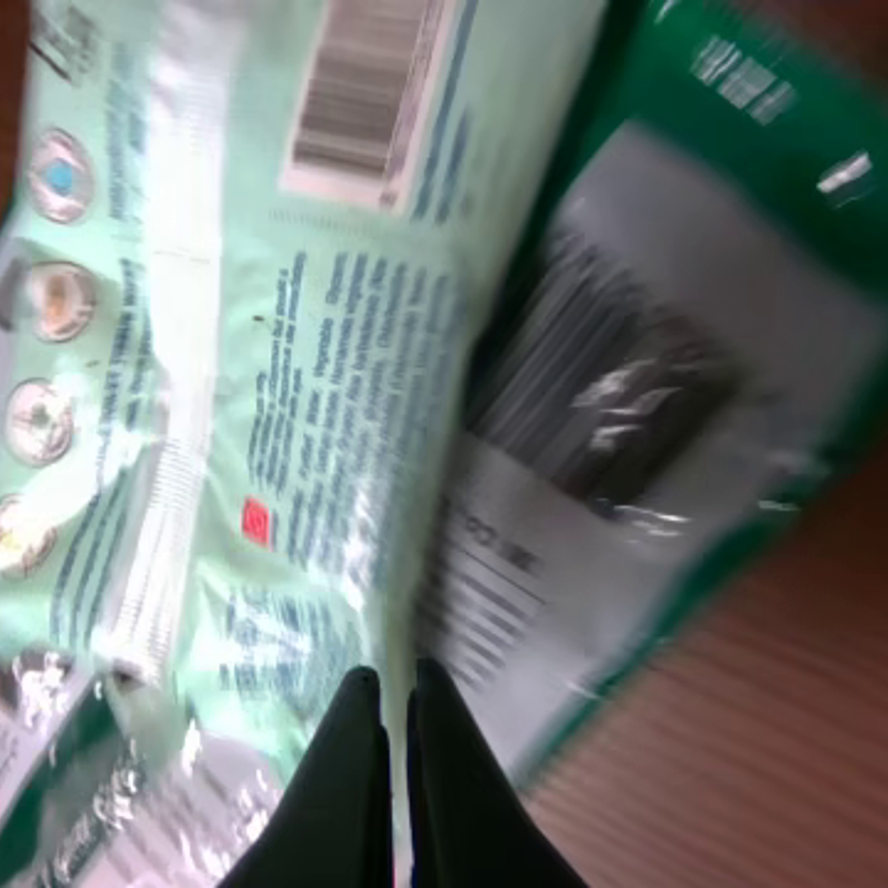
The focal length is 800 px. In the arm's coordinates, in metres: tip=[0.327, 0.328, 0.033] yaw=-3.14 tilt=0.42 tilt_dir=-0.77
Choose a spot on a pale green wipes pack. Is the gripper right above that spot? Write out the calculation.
Pale green wipes pack: pixel (284, 149)
Spot straight below the gripper: (442, 636)
Gap right in the image ~ -0.017 m
Gap up in the image ~ 0.070 m
Image right, in the arm's axes = (cos(yaw), sin(yaw)) = (cos(-3.14), sin(-3.14)) = (-1.000, -0.002)
Image up, in the arm's axes = (-sin(yaw), cos(yaw)) = (0.002, -1.000)
Move = gap right * image right + gap up * image up = -0.017 * (-1.000, -0.002) + 0.070 * (0.002, -1.000) = (0.017, -0.070) m
Target = tip + move = (0.327, 0.328) + (0.017, -0.070) = (0.344, 0.258) m
Distance to move = sqrt(0.017**2 + (-0.070)**2) = 0.072 m
Lined up (within 0.02 m)? 0.072 >= 0.02, so no
